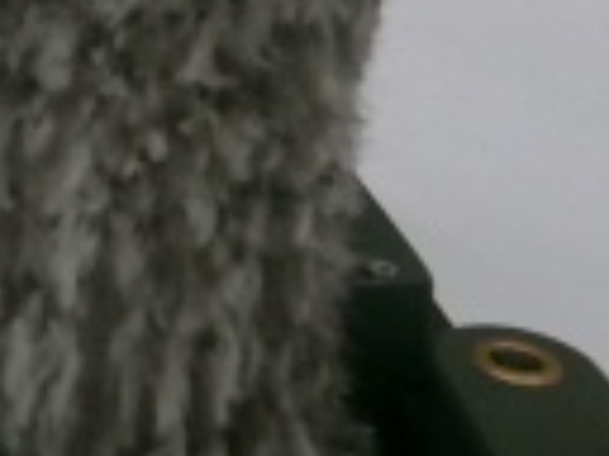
Prompt: So how far away from us is pixel [430, 64] in this picture?
Response: ~11.3 inches

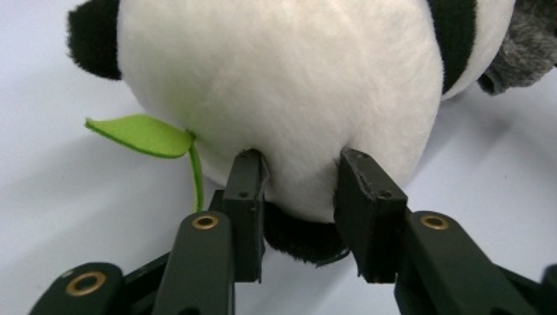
Prompt: So how far away from us is the black-and-white plush panda toy at [286, 80] in this picture?
Response: ~3.9 inches

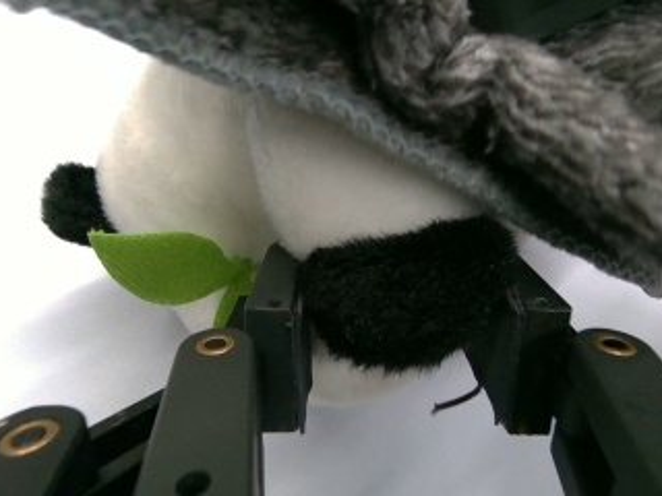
Prompt: So how far away from us is the green leaf at [162, 267] in this picture?
Response: ~4.2 inches

